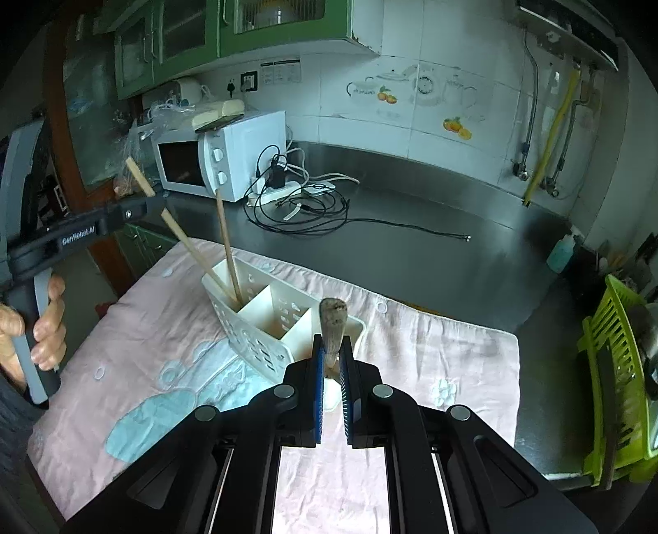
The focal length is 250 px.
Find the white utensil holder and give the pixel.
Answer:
(246, 328)

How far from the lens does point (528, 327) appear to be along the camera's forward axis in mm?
420

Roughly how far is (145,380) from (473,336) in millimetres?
566

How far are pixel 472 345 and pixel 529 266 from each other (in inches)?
16.88

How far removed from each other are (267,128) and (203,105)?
28.4 cm

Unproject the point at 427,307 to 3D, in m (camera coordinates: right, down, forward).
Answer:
(0.192, 0.053, 0.462)

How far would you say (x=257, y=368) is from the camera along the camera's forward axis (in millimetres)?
335

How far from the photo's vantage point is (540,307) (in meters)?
0.47

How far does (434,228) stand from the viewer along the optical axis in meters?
0.67

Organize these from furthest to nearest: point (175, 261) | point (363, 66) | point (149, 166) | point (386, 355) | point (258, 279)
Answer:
point (149, 166) → point (363, 66) → point (175, 261) → point (386, 355) → point (258, 279)

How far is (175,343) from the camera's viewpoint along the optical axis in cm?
36.5

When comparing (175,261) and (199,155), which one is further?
(199,155)

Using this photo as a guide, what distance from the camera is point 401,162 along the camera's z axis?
2.531 feet

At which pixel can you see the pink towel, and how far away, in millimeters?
(432, 357), 366 millimeters

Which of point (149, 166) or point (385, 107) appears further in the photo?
point (149, 166)

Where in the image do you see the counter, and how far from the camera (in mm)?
(410, 234), 640 mm

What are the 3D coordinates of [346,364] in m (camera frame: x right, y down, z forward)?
(0.007, 0.033, 0.095)

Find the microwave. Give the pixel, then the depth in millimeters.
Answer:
(242, 152), 642 millimeters

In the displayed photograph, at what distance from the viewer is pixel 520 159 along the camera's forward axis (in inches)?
22.71

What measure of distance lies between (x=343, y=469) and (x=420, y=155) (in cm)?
87.0

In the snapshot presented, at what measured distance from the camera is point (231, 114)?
73.5 centimetres
